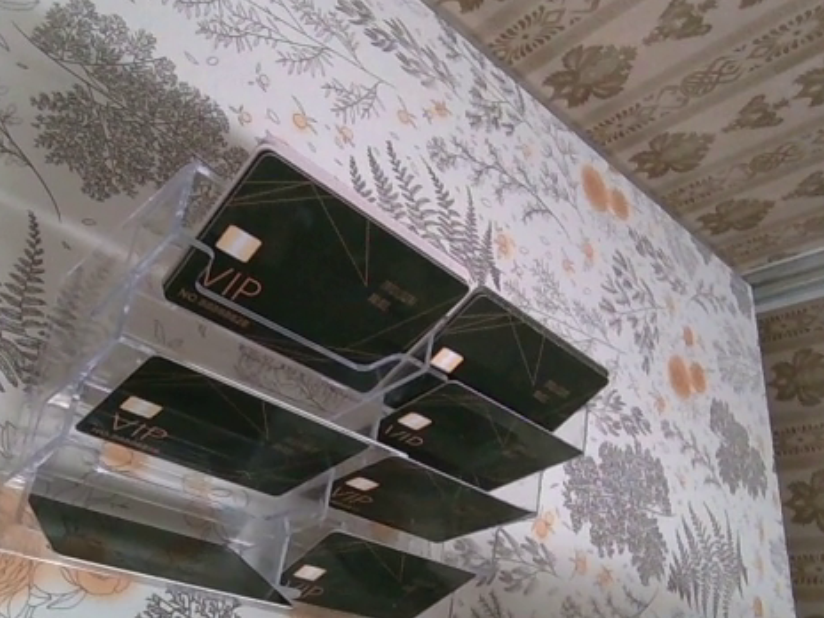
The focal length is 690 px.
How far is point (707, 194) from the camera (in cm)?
68.7
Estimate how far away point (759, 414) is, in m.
0.717
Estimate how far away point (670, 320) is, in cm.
61.5
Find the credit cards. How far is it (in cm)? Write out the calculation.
Position in the image: (308, 269)
Edge pixels: (272, 348), (367, 213)
Apparent size = sqrt((367 - 272)^2 + (348 - 213)^2) = 165 px
Physical size ≈ 5.4 cm
Distance = focal length * physical size / apparent size = 690 * 5.4 / 165 = 22.6 cm
